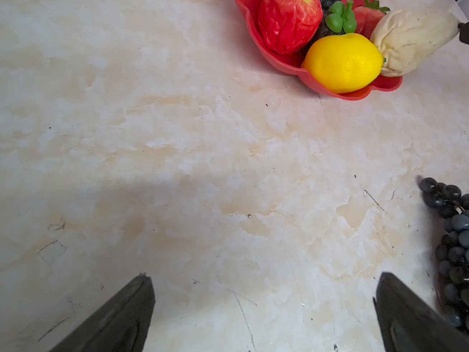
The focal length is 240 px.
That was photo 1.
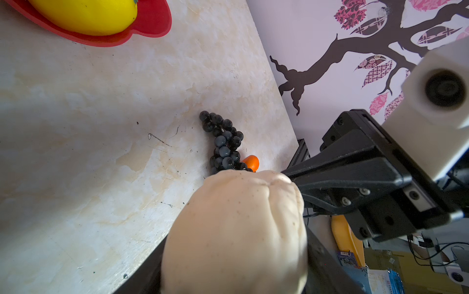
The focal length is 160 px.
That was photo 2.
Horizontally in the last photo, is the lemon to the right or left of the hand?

left

